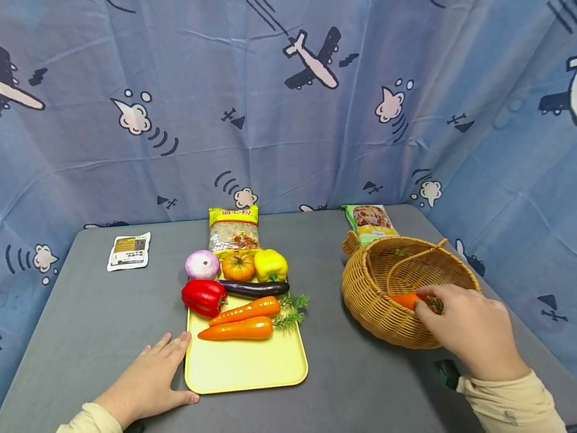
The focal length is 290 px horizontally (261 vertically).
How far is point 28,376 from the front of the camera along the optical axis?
0.462 metres

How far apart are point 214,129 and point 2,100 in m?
0.414

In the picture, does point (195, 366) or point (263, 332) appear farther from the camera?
point (263, 332)

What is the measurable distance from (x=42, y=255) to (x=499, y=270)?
1043 mm

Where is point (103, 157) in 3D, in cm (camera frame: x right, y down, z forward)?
(-44.6, -15.9, 63.9)

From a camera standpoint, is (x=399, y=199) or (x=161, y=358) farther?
(x=399, y=199)

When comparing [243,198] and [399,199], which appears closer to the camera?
[243,198]

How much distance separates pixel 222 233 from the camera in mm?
727

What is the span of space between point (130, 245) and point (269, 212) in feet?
1.314

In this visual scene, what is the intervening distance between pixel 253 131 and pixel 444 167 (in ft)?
1.695

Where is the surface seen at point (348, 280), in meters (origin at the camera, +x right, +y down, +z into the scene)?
(0.117, 0.142, 0.597)

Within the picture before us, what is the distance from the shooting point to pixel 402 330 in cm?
52.1

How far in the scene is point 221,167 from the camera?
744 millimetres

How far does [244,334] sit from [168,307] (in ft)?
0.596

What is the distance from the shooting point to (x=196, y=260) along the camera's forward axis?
622 mm

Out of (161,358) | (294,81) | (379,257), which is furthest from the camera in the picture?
(379,257)

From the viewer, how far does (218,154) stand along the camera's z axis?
714 mm

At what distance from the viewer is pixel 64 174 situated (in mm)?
634

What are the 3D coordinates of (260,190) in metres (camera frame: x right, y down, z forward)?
(-0.081, -0.082, 0.808)

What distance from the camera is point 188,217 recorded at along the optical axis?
82.1cm

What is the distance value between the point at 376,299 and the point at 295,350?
7.30 inches

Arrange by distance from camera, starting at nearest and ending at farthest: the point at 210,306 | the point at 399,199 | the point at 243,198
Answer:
the point at 210,306
the point at 243,198
the point at 399,199

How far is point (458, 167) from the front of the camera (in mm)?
807
